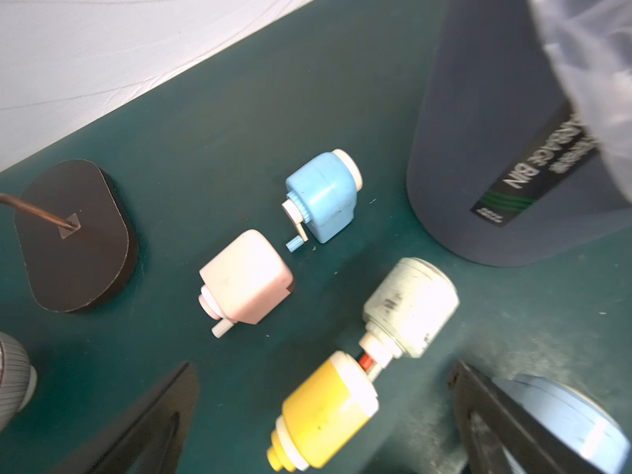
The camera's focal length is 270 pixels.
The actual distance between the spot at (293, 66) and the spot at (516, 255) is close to sixteen inches.
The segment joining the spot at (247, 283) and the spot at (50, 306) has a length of ten inches.
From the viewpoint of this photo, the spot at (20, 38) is twelve inches away.
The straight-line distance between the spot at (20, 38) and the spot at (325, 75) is fifteen inches.
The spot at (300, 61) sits seventeen inches from the camera.
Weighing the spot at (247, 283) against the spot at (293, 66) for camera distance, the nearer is the spot at (247, 283).
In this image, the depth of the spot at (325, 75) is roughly seventeen inches.
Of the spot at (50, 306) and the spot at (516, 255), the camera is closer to the spot at (516, 255).
